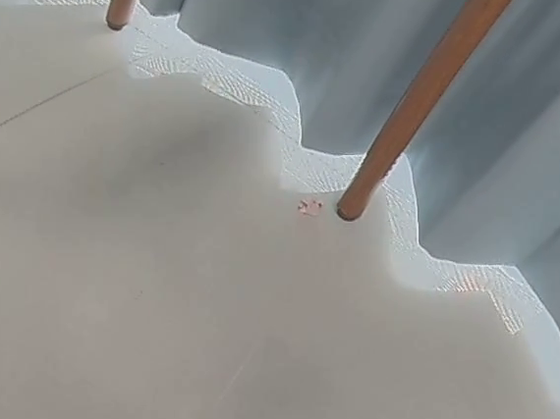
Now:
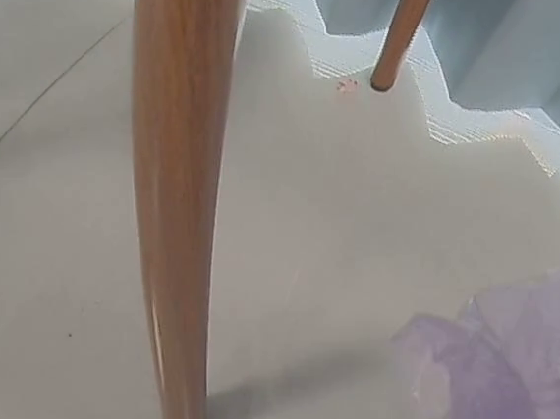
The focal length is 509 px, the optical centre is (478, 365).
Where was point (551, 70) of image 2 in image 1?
[533, 228]
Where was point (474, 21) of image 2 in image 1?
[460, 162]
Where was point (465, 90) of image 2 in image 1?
[436, 236]
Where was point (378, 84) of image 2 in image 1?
[345, 212]
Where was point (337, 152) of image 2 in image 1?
[279, 280]
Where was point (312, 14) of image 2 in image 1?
[292, 120]
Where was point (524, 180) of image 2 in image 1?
[484, 342]
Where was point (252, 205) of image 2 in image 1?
[164, 326]
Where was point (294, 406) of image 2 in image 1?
out of view
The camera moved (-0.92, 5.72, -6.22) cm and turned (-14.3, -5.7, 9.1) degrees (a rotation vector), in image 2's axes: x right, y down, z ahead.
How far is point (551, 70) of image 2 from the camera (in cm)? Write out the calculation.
Same point in image 1: (533, 228)
Lens distortion: too large to triangulate
Depth by eye ≈ 54.1 cm
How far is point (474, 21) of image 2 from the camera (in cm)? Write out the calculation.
Same point in image 1: (460, 162)
Lens distortion: too large to triangulate
Depth by eye ≈ 47.8 cm
